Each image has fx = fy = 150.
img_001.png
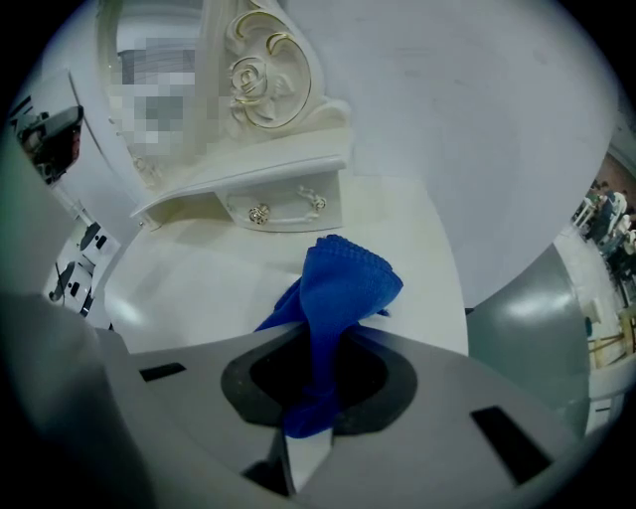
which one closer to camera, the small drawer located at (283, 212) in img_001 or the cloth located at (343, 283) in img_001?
The cloth.
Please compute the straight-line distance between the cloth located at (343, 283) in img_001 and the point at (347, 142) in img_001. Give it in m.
About 0.140 metres.
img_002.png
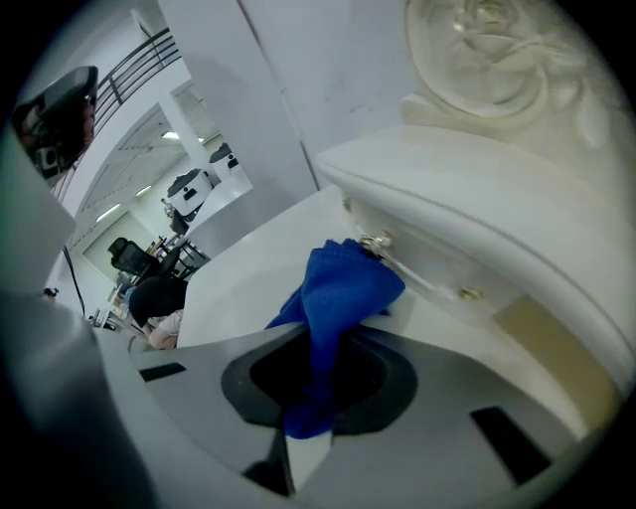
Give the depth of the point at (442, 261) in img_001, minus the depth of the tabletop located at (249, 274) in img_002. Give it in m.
-0.070 metres.
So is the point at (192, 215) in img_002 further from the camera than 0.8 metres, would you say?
Yes.
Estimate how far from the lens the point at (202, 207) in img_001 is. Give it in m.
About 0.314 metres.
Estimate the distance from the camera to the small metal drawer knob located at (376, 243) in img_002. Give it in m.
About 0.106 metres.
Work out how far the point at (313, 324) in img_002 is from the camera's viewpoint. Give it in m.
About 0.092 metres.
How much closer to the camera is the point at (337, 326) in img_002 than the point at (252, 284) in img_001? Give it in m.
0.065 metres.
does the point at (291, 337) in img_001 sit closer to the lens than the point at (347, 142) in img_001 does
Yes.
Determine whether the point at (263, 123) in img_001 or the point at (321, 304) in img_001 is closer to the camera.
The point at (321, 304) in img_001.
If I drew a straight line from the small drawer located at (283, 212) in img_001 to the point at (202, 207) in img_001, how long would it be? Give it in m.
About 0.305 metres.
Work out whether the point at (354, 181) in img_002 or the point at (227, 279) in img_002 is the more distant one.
The point at (227, 279) in img_002.
